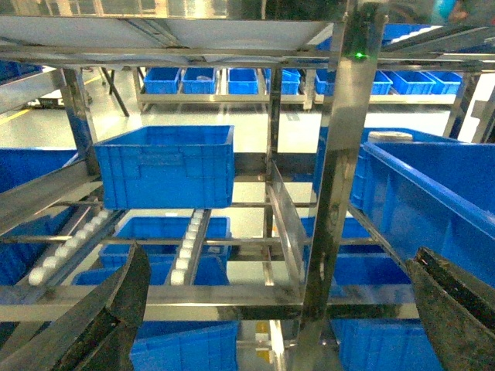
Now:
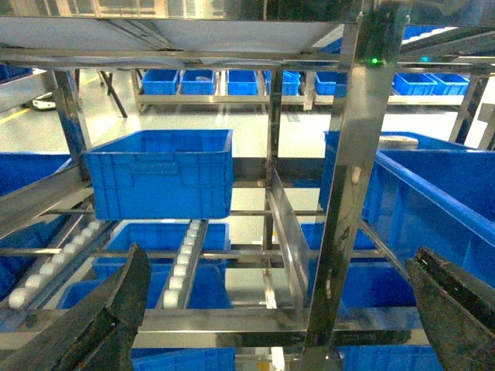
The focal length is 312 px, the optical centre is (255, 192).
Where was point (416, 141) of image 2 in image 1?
[410, 136]
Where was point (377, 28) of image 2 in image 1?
[360, 26]
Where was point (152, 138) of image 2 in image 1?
[156, 134]
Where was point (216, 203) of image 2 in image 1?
[219, 193]
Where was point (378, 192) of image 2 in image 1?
[372, 183]
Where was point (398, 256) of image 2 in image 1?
[391, 243]
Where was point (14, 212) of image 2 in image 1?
[26, 202]
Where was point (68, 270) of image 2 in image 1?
[80, 253]
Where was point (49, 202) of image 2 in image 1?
[57, 195]
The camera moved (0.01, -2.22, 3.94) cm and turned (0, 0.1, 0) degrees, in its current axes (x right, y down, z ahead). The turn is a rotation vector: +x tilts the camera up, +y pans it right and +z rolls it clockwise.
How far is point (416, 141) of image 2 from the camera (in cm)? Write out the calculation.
Same point in image 1: (410, 136)
Lens distortion: small
Corrected for the turn = (410, 136) rotated by (0, -0.1, 0) degrees = (409, 136)
Parallax in x = 409 - 416 = -7 px, too small to triangulate
Depth ≈ 100.9 cm
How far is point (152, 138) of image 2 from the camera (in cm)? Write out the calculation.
Same point in image 1: (156, 134)
Lens distortion: small
Corrected for the turn = (156, 134) rotated by (0, -0.1, 0) degrees = (155, 134)
Parallax in y = 134 - 138 = -4 px, too small to triangulate
Depth ≈ 108.5 cm
